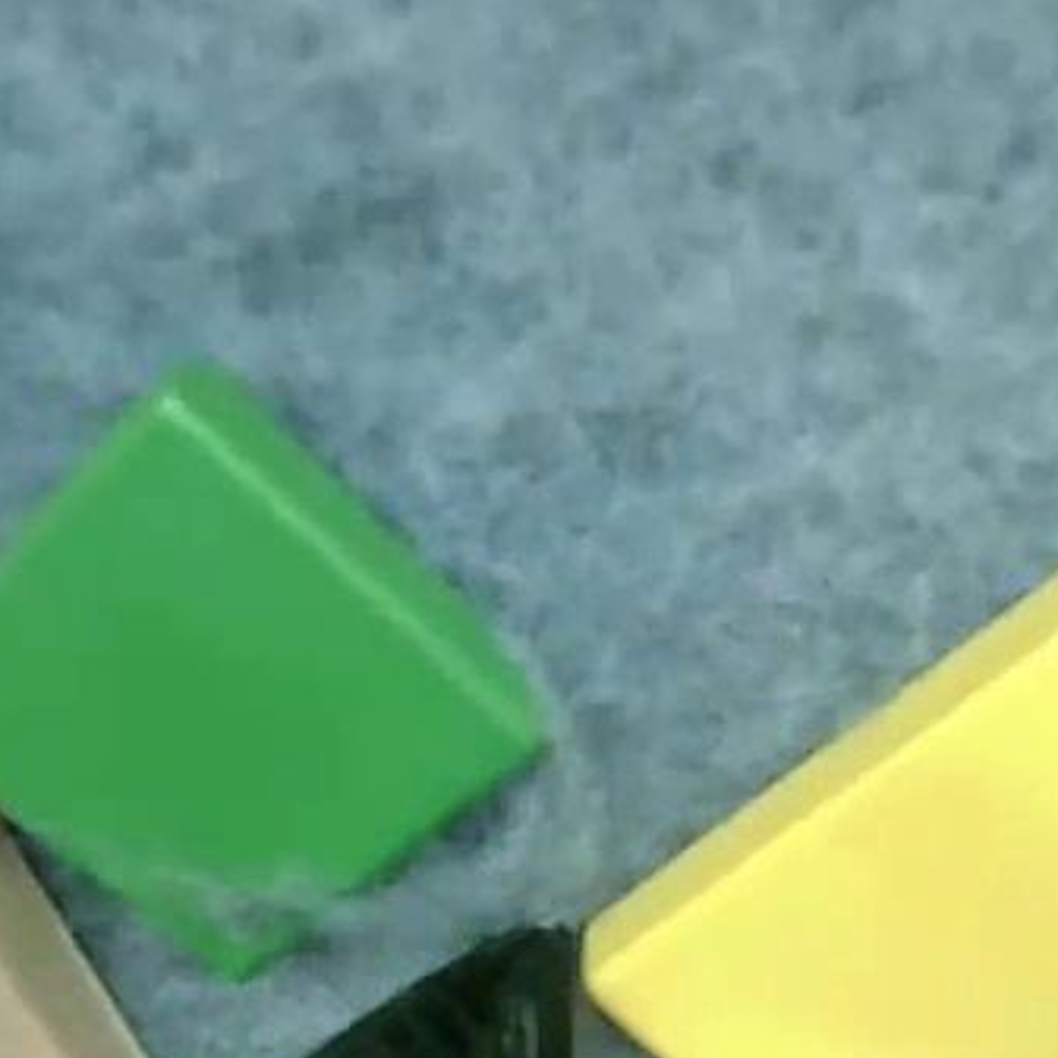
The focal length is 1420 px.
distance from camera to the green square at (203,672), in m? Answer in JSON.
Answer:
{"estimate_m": 0.10}
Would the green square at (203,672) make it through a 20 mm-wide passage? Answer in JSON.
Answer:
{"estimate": false}
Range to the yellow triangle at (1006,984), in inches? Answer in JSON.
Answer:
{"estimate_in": 4}
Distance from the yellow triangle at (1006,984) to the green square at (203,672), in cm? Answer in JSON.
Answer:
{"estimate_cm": 6}
